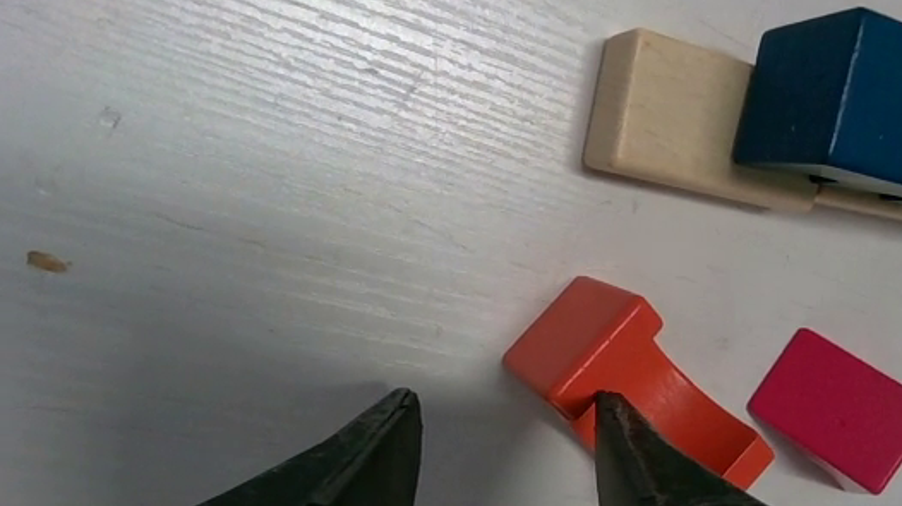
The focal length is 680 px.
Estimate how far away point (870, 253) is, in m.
0.198
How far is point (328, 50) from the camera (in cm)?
13.4
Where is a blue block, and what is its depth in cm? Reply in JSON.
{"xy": [863, 100], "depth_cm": 12.9}
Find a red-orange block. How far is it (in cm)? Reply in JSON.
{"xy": [589, 345], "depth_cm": 14.3}
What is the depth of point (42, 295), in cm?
12.6
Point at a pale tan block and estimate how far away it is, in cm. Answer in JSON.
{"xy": [669, 96], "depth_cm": 14.7}
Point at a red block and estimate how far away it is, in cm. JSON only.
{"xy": [847, 414], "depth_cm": 18.6}
